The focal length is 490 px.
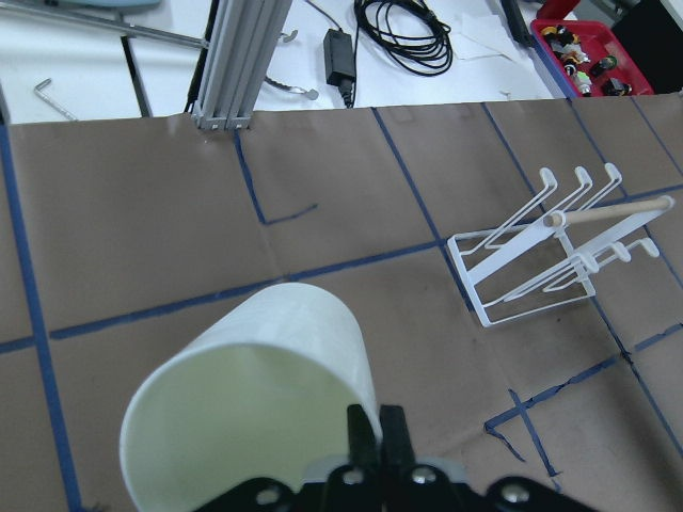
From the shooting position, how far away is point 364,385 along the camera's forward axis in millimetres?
156

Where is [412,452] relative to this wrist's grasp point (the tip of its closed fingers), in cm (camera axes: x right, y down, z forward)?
(0.5, -0.8, -3.4)

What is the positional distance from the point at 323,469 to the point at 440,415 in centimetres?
48.4

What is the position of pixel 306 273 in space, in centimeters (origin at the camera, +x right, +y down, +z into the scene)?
(-4.5, 1.8, 58.9)

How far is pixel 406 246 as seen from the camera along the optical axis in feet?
2.189

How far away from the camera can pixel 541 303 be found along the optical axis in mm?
720

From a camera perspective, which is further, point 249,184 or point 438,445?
point 249,184

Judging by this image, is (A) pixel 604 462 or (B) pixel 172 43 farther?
(B) pixel 172 43

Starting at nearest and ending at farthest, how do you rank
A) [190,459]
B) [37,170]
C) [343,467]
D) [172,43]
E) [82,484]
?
[343,467] → [190,459] → [82,484] → [37,170] → [172,43]

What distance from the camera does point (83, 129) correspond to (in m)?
0.554

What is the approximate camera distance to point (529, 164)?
0.854 m

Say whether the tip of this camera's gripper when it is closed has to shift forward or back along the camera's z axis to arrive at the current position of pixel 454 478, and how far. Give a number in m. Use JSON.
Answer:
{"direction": "back", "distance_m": 0.040}

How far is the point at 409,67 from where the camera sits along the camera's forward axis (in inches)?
37.68

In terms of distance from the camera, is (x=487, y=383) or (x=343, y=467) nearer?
(x=343, y=467)

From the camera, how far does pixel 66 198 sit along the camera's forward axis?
51.5 centimetres

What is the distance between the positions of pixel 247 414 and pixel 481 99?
0.948 meters

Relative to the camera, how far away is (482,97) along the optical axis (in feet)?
3.333

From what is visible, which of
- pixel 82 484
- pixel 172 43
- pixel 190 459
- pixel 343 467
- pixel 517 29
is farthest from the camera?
pixel 517 29

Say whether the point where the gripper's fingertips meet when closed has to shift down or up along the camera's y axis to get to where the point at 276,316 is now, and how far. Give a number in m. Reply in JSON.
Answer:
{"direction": "up", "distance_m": 0.037}

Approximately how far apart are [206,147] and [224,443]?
478mm

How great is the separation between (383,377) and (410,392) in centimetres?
3.7

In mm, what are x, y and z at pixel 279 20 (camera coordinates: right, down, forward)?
(-66, -239, 499)

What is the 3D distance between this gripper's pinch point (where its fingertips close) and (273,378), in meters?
0.072

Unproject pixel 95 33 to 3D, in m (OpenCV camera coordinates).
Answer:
(-0.354, -0.320, 0.703)

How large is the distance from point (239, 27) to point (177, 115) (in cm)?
16.7

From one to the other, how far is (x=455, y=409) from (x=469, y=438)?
1.42 inches

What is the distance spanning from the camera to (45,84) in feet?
2.093
